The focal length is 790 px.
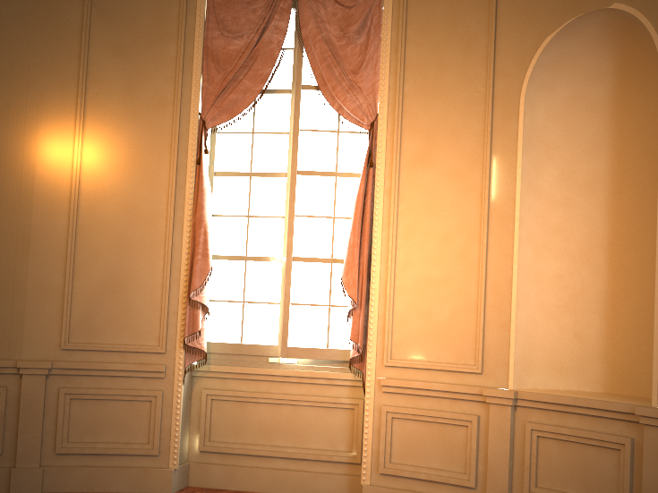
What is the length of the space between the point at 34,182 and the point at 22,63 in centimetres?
83

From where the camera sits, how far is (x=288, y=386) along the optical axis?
5706mm

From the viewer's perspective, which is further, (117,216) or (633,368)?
(117,216)

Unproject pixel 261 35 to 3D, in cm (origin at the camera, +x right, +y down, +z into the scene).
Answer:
(-48, -151, 577)

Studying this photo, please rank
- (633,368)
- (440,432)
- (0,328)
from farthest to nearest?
(0,328), (440,432), (633,368)

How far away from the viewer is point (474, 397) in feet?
16.0

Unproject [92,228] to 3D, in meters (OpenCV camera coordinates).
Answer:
(-1.64, -0.12, 5.66)

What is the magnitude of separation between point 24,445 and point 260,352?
1.68m

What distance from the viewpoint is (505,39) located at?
503 centimetres

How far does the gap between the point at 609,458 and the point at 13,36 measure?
471cm

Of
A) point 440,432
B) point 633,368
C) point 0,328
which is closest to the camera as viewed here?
point 633,368

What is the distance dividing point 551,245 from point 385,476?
1.86 metres

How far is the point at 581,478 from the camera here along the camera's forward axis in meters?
4.36

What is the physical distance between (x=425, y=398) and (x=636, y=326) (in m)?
1.39

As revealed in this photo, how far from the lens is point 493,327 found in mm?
4876

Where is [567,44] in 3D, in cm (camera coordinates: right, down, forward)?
(147, -125, 488)

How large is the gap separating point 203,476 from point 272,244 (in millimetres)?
1751

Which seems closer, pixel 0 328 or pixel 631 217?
pixel 631 217

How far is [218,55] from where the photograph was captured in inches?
228

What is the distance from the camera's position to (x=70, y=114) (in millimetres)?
5688

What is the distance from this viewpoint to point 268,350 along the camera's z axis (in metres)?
5.75

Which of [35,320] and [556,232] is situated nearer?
[556,232]

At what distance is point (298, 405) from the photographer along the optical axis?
5.67 m
